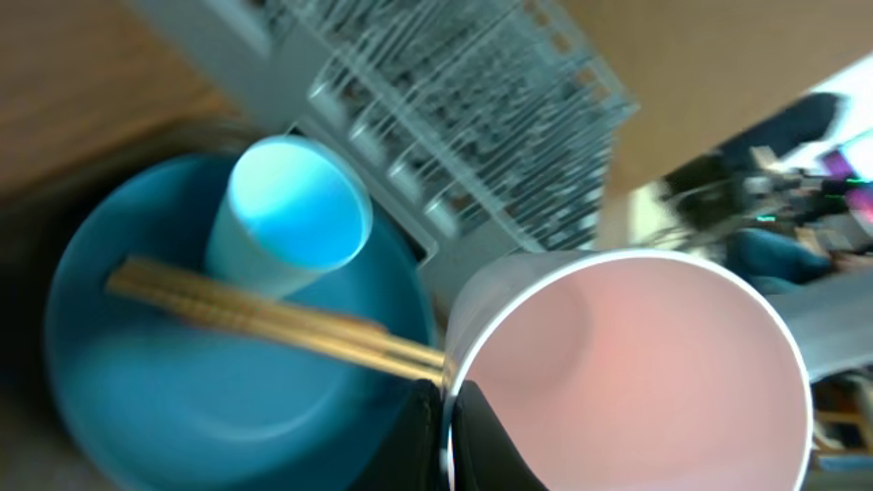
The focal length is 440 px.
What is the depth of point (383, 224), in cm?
32.0
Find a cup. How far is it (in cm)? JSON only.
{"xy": [292, 225], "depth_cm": 28.2}
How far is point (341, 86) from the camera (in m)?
0.312
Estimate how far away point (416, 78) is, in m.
0.497
